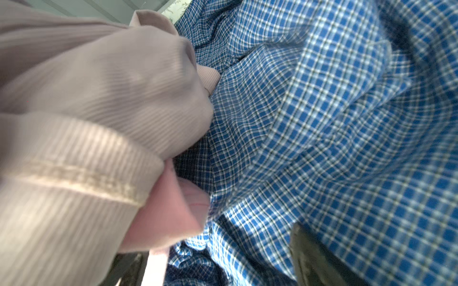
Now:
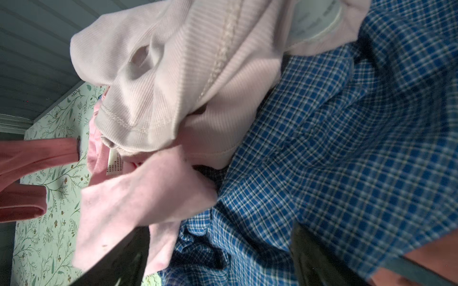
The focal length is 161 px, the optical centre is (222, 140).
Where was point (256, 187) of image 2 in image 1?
[264, 201]
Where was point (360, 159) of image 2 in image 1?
[399, 176]
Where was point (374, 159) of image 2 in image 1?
[420, 177]
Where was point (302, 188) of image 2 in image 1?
[320, 207]
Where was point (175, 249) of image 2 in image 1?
[171, 264]
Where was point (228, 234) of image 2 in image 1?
[230, 255]
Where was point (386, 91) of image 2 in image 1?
[426, 89]
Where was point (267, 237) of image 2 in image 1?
[277, 262]
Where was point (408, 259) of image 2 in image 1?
out of view
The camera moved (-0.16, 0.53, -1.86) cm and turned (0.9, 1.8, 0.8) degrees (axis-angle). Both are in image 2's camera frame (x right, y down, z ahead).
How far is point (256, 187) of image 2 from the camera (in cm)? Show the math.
Same point in image 1: (264, 201)
Lens distortion: small
Without the rotation = (264, 201) rotated by (-0.9, -1.8, -0.8) degrees = (260, 203)
Disparity in y = 203 - 187 = 16 px
Pixels from centre = 203 - 140 = 63 px
Depth = (focal length * move down - pixels from centre * move ahead) / disparity = (161 * 0.53 - 63 * (-1.86)) / 16 = (85.33 - (-117.18)) / 16 = 202.51 / 16 = 12.7 cm
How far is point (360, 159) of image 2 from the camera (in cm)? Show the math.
Same point in image 1: (399, 176)
Lens distortion: small
Without the rotation = (399, 176) rotated by (-0.9, -1.8, -0.8) degrees = (389, 175)
Disparity in x = 389 - 360 = 29 px
Pixels from centre = 389 - 222 = 167 px
Depth = (focal length * move right - pixels from centre * move ahead) / disparity = (161 * (-0.16) - 167 * (-1.86)) / 29 = (-25.76 - (-310.62)) / 29 = 284.86 / 29 = 9.8 cm
